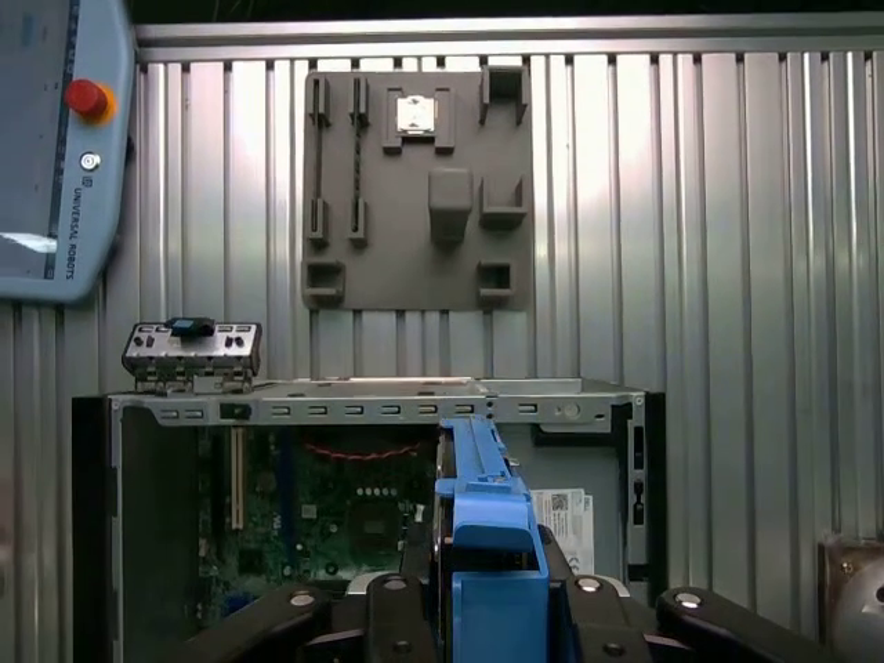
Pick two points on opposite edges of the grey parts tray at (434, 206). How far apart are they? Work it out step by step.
Real span ≈ 21.5 cm
Edge pixels: (417, 73), (417, 310)
Span in the image = 310 - 73 = 237 px
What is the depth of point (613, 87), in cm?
50.7
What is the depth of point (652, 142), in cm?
50.5
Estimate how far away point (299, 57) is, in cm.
50.6
